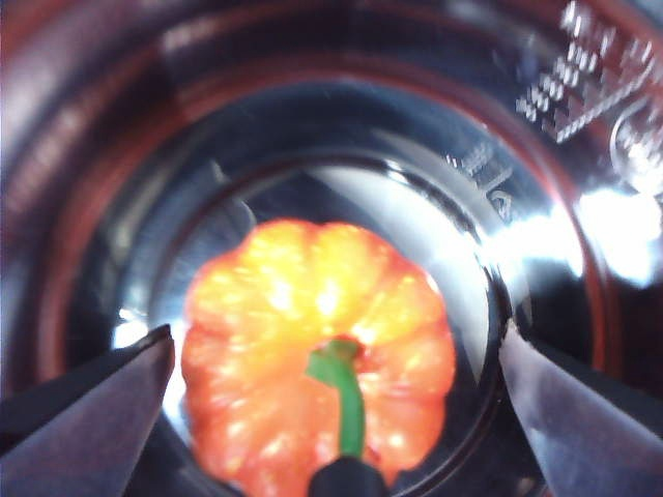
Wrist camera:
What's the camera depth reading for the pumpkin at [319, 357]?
Looks like 4.0 inches.
